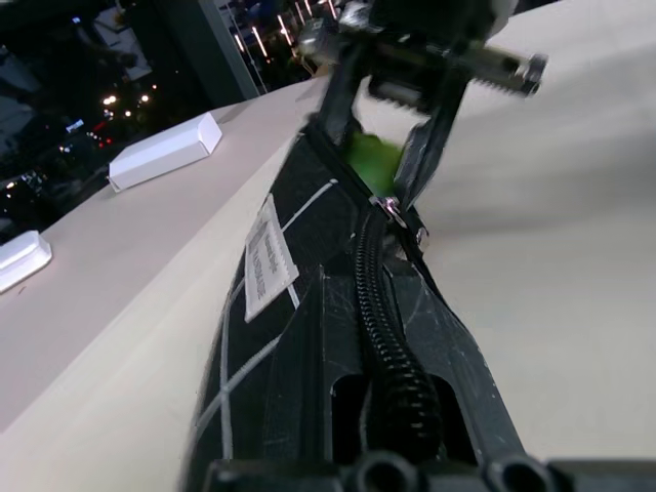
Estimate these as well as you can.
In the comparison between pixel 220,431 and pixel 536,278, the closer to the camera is pixel 220,431.
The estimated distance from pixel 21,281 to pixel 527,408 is 0.536 metres.
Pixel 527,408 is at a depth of 0.136 metres.
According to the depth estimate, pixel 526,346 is 0.154 metres from the camera.
